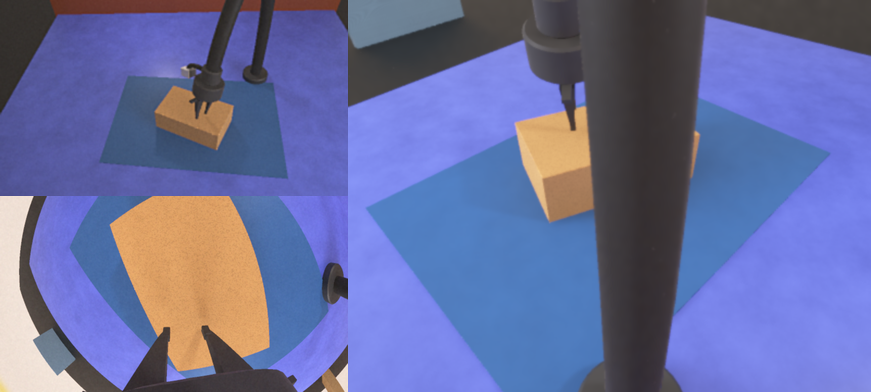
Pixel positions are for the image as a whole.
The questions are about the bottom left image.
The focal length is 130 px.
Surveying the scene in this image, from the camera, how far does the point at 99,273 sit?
0.221 metres

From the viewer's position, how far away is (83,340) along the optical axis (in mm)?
306

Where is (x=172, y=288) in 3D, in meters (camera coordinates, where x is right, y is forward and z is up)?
(-0.001, 0.121, 0.006)

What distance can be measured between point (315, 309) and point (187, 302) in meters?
0.291

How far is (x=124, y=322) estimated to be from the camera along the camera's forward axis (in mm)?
238

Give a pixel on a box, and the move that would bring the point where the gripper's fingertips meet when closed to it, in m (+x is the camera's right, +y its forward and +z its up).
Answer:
(195,274), offset (0.007, -0.007, 0.052)

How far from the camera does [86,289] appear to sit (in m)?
0.245

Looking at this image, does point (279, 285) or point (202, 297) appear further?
point (279, 285)

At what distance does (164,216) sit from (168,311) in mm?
95

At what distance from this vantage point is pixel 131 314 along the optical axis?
22.8 cm

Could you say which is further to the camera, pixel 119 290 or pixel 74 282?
pixel 74 282

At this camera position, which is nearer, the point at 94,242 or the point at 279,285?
the point at 279,285

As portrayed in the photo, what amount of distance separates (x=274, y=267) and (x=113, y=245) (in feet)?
0.914

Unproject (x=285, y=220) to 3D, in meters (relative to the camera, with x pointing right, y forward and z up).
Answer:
(0.186, 0.124, 0.122)

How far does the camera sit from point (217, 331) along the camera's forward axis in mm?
124

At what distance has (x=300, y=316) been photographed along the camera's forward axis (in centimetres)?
15.7

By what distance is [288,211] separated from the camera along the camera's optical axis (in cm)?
11.6

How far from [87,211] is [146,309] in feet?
0.879
